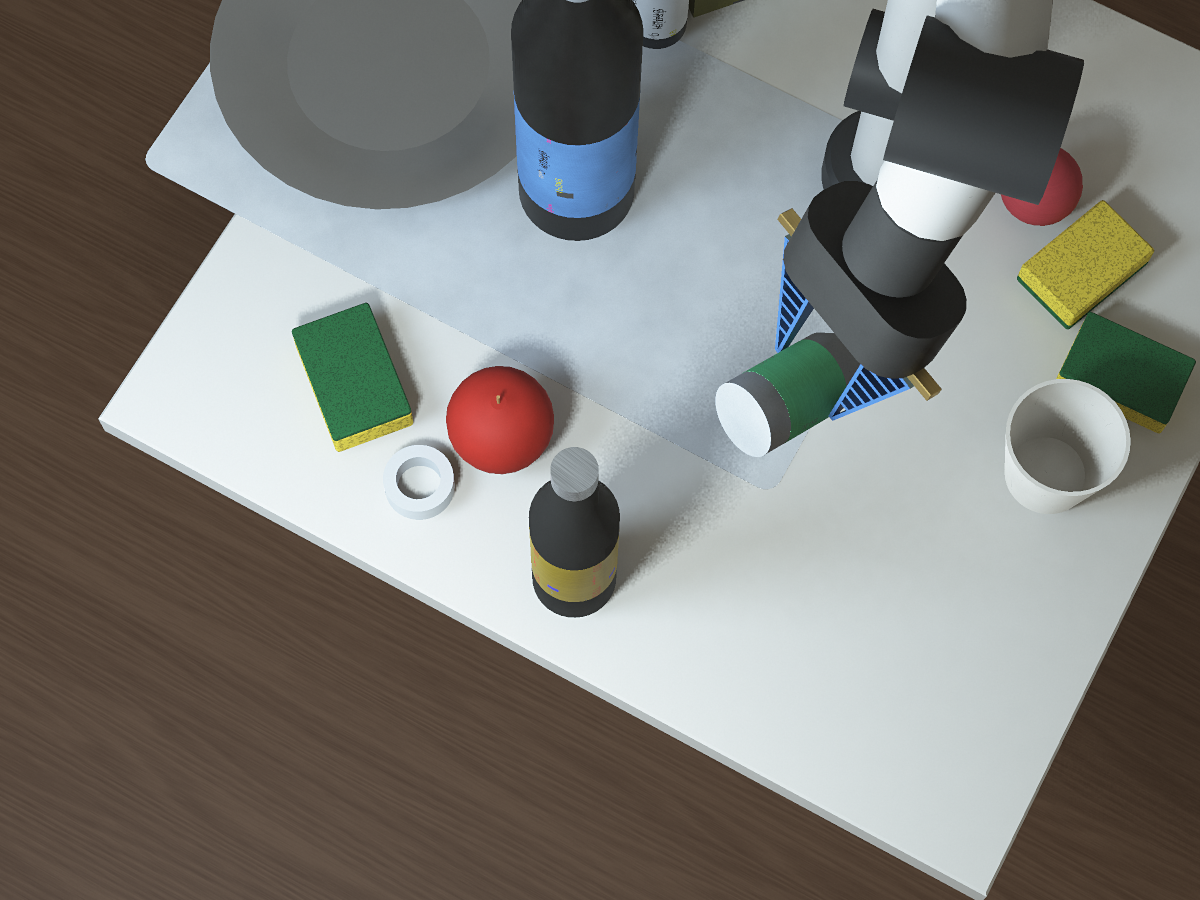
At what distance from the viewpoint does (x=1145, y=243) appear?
1725mm

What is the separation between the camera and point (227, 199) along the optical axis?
175.5 cm

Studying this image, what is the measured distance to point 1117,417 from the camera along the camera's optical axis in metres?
1.62

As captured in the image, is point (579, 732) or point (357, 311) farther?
point (579, 732)

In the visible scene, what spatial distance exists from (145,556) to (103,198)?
16.52 inches

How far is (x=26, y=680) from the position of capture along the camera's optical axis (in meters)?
2.38

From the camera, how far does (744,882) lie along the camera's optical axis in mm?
2321

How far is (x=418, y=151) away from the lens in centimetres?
176.4

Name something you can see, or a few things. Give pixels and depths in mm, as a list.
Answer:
- sponge [1085, 264]: 1718 mm

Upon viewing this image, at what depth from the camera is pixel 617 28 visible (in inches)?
59.53

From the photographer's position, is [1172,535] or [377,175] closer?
[377,175]

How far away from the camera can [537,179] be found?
1672 millimetres

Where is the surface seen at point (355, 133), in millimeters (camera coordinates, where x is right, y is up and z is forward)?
(-186, 241, 1770)

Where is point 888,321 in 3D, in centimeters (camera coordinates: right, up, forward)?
(14.6, 6.5, 117.4)

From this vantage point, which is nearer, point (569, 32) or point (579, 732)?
point (569, 32)

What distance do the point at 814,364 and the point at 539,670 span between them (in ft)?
3.80

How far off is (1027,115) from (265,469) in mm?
784

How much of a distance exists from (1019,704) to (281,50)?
2.440ft
